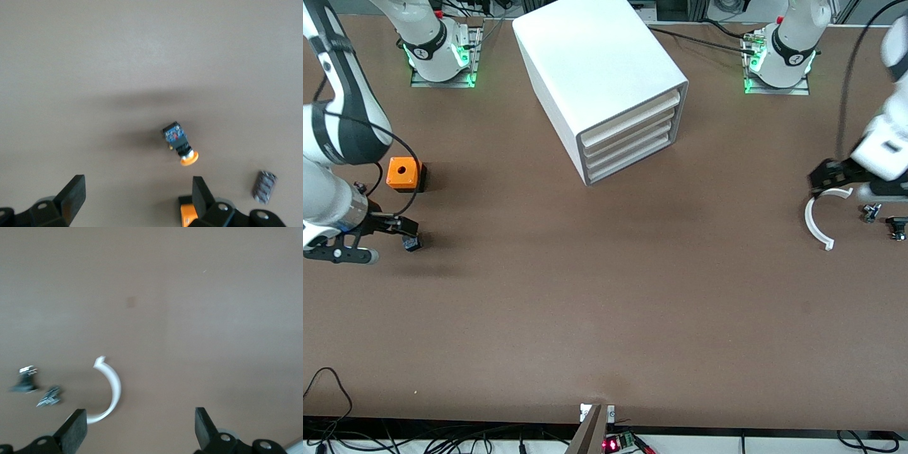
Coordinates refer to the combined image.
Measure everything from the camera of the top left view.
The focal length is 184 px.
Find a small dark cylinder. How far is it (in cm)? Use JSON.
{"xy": [265, 187], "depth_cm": 37.6}
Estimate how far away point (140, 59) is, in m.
0.340
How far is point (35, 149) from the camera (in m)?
0.370
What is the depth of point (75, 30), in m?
0.327
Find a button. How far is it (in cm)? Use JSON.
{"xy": [180, 142], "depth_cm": 34.4}
